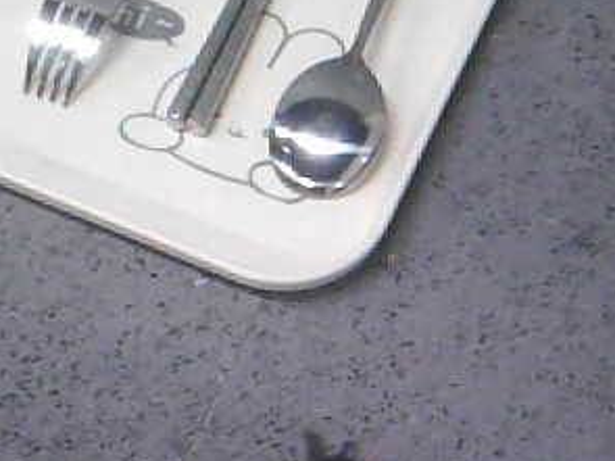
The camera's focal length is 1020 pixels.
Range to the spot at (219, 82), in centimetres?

35.1 centimetres

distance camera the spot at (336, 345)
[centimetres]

30.3 centimetres

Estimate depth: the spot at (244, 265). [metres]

0.311 metres

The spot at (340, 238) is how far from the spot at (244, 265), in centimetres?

3.1 centimetres

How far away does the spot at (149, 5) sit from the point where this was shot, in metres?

0.370 metres

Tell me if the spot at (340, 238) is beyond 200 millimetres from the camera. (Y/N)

Y

